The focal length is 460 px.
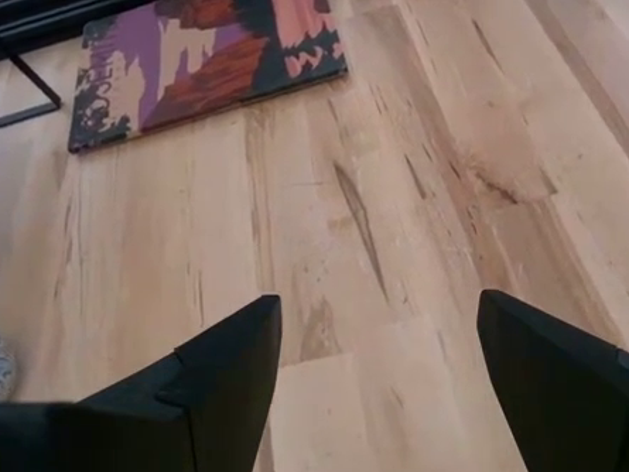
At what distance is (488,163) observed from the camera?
26.5 cm

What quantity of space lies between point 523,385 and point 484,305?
0.023 meters

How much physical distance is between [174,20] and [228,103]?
0.122 metres

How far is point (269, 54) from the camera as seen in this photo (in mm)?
347

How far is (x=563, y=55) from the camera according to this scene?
0.955 feet

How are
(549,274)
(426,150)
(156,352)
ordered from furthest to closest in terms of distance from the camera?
(426,150), (156,352), (549,274)

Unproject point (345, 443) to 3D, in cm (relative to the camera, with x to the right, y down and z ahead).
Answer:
(1.5, 9.6, 21.2)

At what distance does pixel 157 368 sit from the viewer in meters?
0.069

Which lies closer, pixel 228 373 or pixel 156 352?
pixel 228 373

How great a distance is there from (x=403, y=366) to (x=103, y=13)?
0.411m

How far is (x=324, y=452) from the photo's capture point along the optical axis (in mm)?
212

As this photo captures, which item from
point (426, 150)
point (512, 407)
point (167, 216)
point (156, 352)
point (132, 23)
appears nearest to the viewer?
point (512, 407)

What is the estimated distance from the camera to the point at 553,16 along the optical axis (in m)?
0.311

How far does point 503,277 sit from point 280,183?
0.147 metres

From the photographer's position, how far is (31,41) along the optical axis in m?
0.441

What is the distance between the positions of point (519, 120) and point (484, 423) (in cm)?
18.0

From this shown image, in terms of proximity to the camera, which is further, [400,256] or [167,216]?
[167,216]

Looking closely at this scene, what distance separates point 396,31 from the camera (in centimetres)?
34.1

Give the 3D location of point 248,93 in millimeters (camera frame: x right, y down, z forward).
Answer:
(-47, -103, 334)

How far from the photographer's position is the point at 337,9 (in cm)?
37.0

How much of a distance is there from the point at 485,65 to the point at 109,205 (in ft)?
0.900

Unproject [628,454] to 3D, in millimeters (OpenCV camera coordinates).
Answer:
(41, 28, 57)

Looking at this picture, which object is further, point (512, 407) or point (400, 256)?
point (400, 256)
